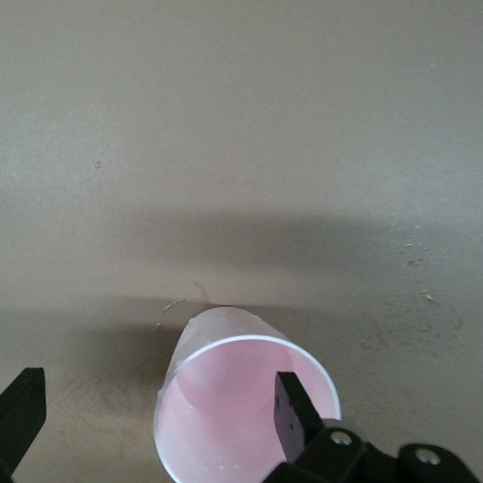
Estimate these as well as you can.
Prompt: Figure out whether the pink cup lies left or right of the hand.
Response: right

